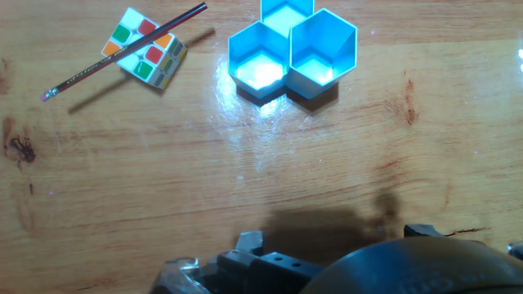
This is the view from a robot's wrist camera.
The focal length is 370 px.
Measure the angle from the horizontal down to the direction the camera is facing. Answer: 88 degrees
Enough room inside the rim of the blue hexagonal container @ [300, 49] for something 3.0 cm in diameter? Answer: yes
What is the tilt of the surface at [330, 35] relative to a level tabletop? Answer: 89 degrees
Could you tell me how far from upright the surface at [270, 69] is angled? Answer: 87 degrees
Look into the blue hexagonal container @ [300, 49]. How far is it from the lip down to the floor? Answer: 10.7 cm
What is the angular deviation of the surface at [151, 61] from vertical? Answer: 88 degrees
